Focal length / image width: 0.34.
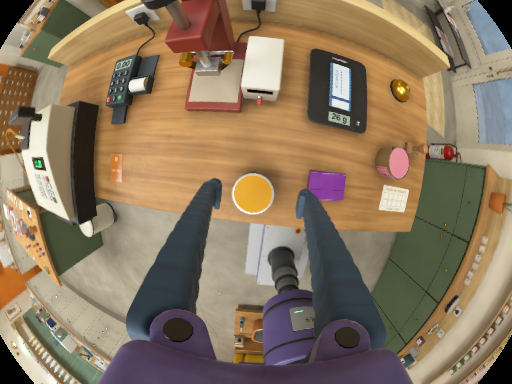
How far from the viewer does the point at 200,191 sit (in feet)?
0.748

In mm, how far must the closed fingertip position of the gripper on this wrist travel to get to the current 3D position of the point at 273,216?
156

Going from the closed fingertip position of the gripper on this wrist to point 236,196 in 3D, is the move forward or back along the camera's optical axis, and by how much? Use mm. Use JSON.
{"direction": "forward", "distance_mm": 68}

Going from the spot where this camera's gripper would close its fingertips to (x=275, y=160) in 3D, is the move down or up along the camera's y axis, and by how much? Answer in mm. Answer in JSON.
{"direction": "up", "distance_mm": 85}

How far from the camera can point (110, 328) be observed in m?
1.408

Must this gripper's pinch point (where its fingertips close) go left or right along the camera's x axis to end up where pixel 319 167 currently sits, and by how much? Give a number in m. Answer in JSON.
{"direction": "right", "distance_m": 0.153}

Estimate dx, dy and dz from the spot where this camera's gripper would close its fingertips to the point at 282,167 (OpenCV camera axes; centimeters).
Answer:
(5.8, -6.9, 11.8)

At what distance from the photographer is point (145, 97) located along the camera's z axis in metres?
0.383

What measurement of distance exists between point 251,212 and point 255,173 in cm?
8.4

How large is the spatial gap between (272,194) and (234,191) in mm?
80

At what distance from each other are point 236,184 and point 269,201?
7.8 cm

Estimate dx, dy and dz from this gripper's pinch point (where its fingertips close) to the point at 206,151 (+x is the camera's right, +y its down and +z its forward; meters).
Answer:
(-0.127, -0.109, 0.111)

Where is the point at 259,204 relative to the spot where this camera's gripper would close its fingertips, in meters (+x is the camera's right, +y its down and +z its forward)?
(0.002, 0.017, 0.071)

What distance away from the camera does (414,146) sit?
0.376 meters

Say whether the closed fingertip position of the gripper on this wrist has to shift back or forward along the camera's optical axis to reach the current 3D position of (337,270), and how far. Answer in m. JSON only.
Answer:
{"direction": "back", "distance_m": 0.220}

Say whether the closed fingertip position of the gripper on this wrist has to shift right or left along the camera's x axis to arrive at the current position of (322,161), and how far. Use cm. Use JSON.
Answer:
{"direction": "right", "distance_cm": 16.0}

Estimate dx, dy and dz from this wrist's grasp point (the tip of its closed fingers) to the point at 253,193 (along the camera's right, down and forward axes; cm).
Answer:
(-1.1, -0.6, 6.7)

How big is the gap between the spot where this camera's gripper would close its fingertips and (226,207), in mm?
163

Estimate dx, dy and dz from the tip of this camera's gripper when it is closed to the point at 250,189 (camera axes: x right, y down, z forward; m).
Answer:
(-0.017, -0.015, 0.065)

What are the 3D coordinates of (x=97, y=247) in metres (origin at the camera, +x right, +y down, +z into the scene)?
(-1.832, 0.641, 1.386)
